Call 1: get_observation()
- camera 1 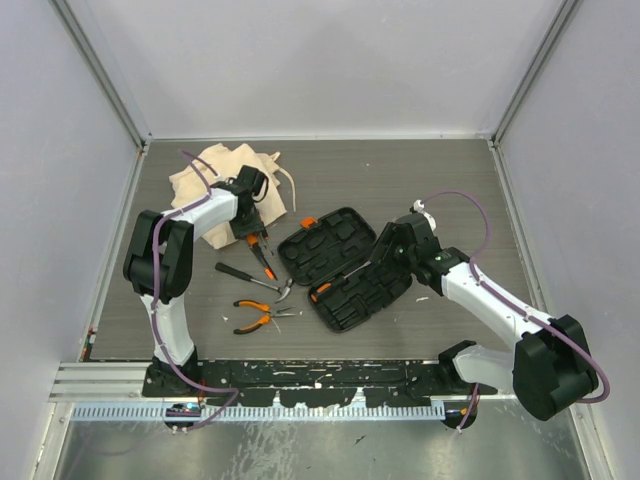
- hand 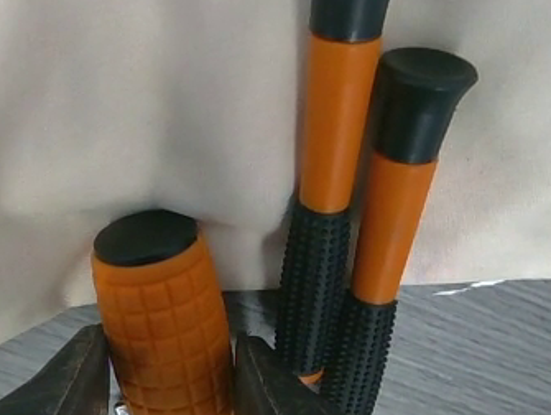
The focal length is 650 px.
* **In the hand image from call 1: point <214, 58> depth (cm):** 11
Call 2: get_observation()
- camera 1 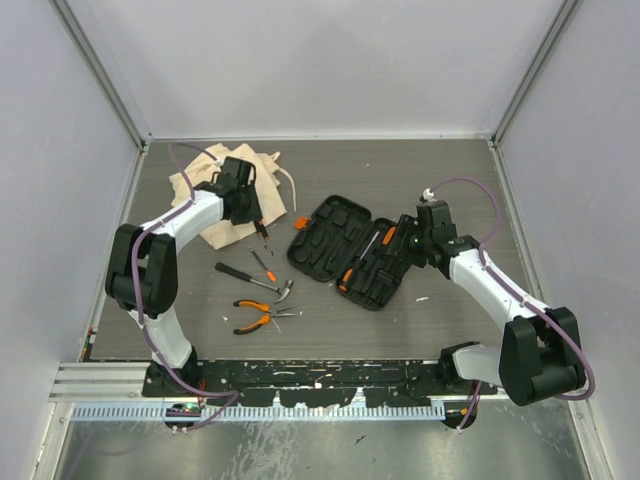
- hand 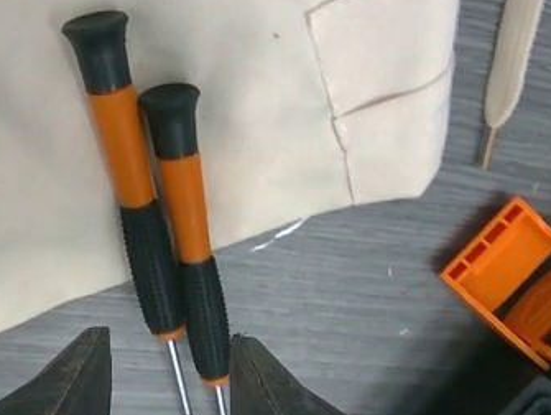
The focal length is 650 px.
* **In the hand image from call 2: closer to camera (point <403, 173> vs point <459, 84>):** point <403, 173>
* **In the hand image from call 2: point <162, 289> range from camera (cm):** 18
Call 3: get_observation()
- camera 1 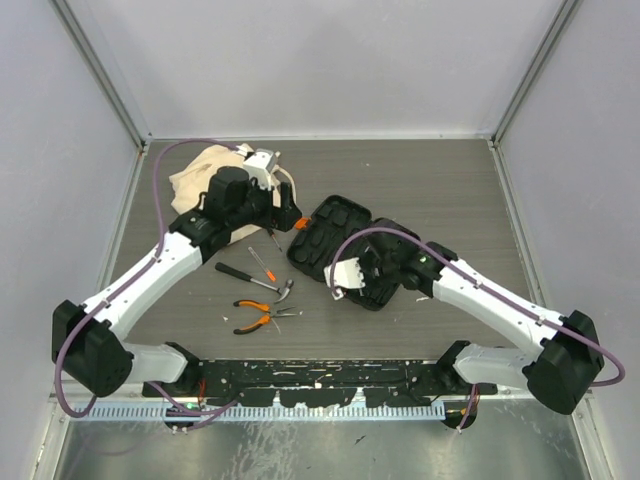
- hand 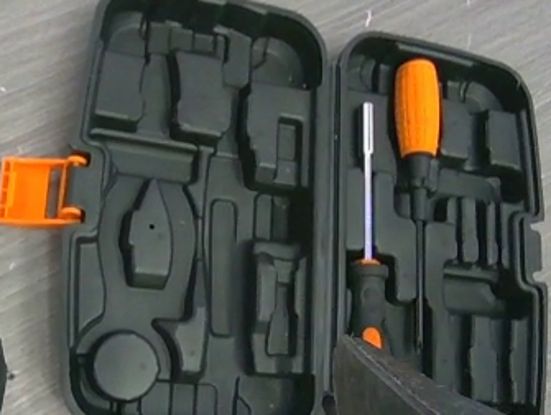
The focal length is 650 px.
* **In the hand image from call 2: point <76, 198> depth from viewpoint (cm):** 17
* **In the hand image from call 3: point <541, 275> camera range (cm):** 48
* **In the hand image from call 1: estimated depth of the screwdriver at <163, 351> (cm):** 13
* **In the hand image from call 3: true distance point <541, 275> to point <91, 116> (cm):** 33
